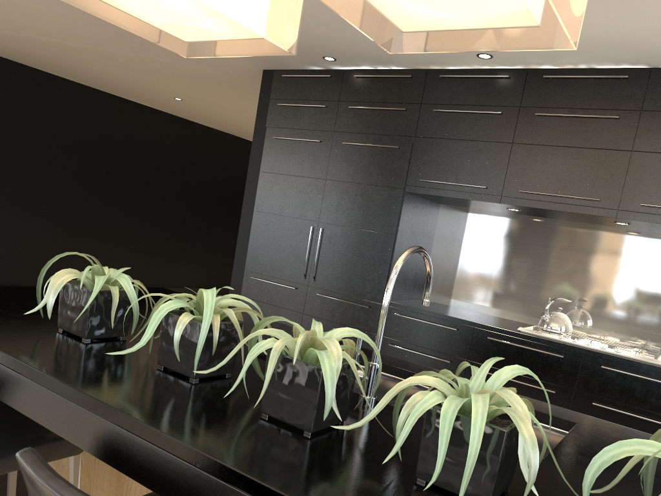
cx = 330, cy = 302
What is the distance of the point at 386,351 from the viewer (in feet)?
14.1

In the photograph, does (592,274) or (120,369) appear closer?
(120,369)

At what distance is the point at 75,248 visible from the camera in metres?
7.60

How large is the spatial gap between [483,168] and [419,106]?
70 centimetres

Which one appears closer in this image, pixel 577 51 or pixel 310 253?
pixel 577 51

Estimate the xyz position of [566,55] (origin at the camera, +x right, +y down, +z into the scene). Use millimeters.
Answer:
(1404, -1468, 3391)

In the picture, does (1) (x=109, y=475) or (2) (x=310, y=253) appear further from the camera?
(2) (x=310, y=253)

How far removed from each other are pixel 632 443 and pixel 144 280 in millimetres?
8457

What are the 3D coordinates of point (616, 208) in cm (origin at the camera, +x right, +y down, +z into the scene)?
(172, -56, 343)

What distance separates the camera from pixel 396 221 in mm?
4231

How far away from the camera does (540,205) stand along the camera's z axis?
3.67 meters

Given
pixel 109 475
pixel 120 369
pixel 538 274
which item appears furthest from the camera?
pixel 538 274

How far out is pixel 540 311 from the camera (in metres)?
4.34

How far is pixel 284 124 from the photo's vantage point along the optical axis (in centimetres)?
479

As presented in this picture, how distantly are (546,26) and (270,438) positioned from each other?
125 centimetres

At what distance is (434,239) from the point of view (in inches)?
189

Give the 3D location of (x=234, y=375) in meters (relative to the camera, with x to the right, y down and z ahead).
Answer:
(-0.25, 0.19, 1.51)

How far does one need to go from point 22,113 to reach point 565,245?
615 cm

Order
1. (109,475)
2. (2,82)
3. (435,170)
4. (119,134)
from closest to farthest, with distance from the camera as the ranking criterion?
1. (109,475)
2. (435,170)
3. (2,82)
4. (119,134)

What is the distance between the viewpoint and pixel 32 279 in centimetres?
721

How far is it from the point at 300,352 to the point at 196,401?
26 centimetres

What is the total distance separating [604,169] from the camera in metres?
3.46

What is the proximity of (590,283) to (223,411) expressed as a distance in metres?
3.63
